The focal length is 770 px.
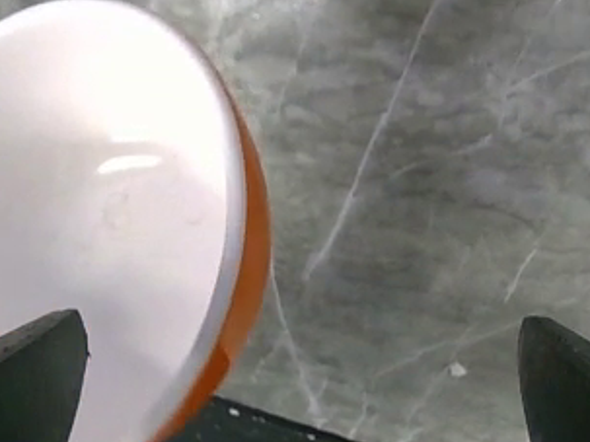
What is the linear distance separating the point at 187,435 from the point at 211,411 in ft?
0.114

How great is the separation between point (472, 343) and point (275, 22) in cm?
16.2

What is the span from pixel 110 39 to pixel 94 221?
0.050 metres

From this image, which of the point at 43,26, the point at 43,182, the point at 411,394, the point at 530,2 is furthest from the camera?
the point at 411,394

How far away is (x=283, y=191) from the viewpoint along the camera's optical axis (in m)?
0.336

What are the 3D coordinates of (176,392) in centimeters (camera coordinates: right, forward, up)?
(-2.3, 15.1, -3.4)

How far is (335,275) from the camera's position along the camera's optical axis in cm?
35.0

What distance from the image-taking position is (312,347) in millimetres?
384

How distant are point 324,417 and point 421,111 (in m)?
0.195

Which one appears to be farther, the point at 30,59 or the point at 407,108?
the point at 407,108

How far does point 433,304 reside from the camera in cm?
33.4

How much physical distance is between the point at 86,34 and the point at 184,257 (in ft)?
0.194

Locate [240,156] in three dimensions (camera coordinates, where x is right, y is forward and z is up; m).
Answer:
(-0.011, 0.156, 0.013)

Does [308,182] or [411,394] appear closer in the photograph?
[308,182]

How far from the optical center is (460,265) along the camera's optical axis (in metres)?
0.316

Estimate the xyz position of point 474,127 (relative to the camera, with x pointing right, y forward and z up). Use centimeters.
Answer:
(6.6, 27.9, 3.4)

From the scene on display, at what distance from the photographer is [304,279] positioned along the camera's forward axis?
1.180 ft

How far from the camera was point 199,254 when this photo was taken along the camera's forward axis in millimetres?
191

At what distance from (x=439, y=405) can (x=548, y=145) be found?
0.153m

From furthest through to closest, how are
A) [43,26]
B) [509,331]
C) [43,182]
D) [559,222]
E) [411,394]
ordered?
[411,394]
[509,331]
[559,222]
[43,182]
[43,26]

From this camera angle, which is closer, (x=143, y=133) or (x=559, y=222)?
(x=143, y=133)

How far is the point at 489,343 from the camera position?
331 mm

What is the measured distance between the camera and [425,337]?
1.135ft
